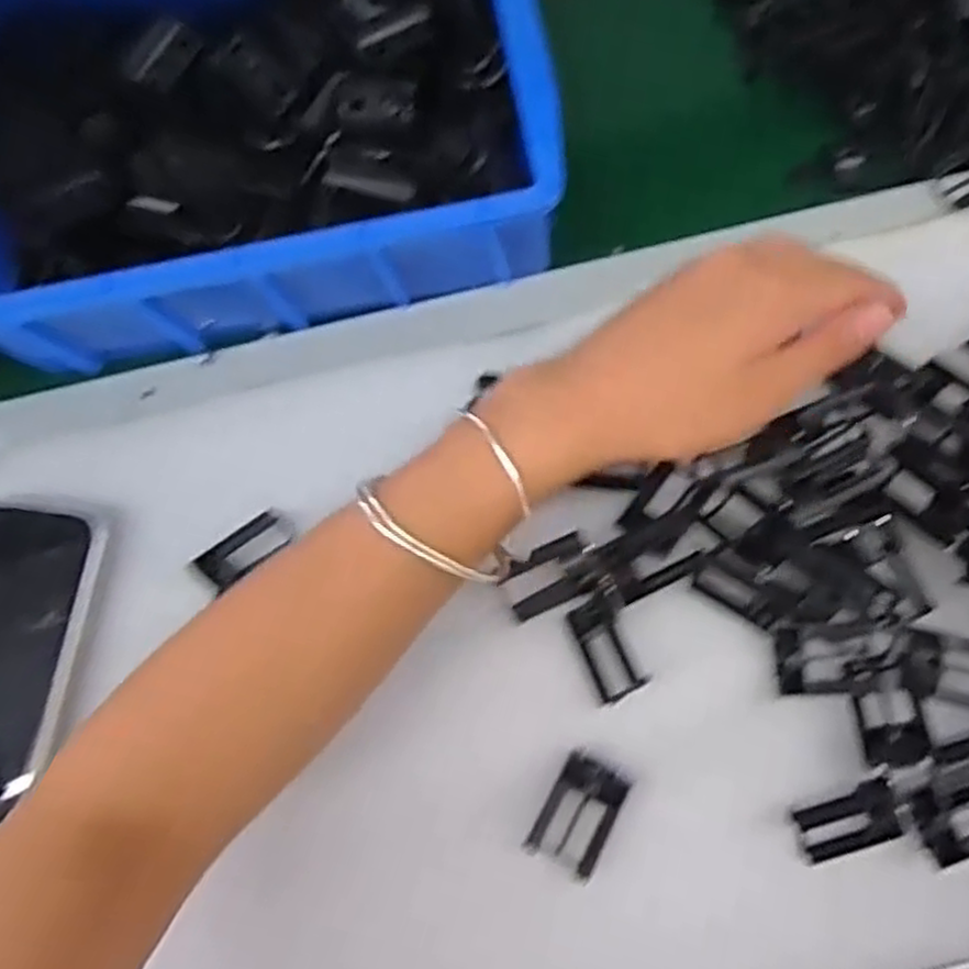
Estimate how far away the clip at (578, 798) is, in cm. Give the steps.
Edges: (608, 763), (557, 862)
Physical span ≈ 4.7 cm
Span in pixels = √((608 − 557)² + (862 − 763)²) = 111 px
Focal length ≈ 800 px
Depth = focal length × physical span / span in pixels = 800 × 4.7 / 111 = 33.9 cm
